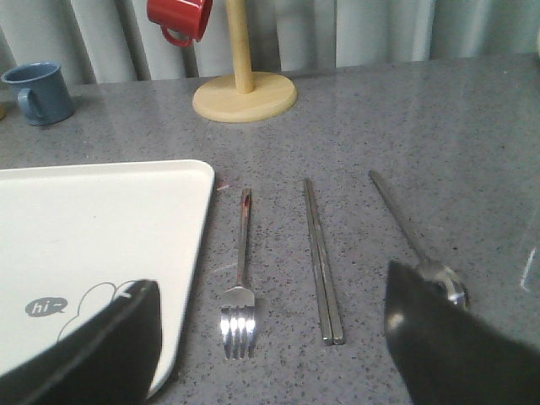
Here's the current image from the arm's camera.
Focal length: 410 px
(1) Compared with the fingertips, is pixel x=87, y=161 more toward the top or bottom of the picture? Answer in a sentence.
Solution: Pixel x=87, y=161 is closer to the top edge than the fingertips.
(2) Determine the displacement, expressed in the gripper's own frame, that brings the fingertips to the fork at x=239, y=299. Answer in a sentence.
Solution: The TCP reaches the fork at x=239, y=299 after a tool-frame translation of 24 mm to the left, 105 mm down and 154 mm forward.
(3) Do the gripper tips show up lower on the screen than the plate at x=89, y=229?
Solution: Yes.
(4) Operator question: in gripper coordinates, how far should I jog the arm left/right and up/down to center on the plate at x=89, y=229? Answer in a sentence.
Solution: It's 170 mm to the left and 97 mm down.
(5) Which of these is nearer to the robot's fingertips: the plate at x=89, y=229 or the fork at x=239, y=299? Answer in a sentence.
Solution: Closest is the fork.
